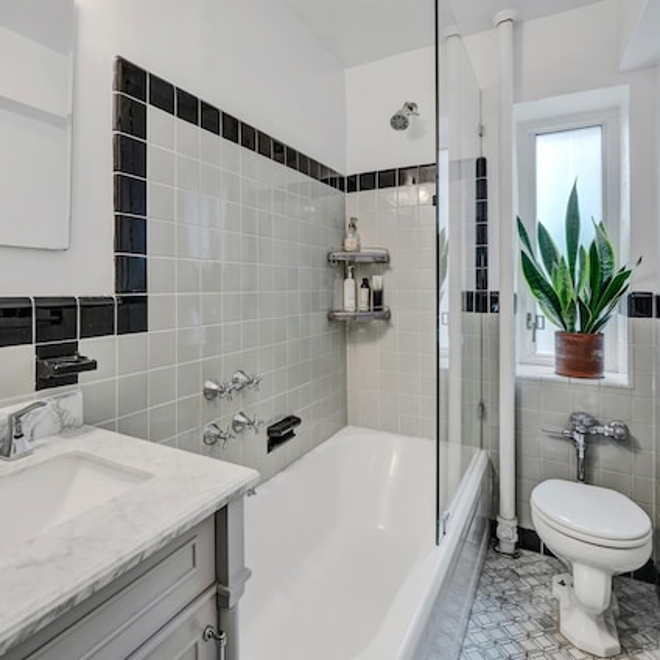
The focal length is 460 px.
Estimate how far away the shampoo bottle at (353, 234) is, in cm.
242.2
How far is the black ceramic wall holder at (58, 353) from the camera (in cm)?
111.3
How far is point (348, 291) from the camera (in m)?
2.424
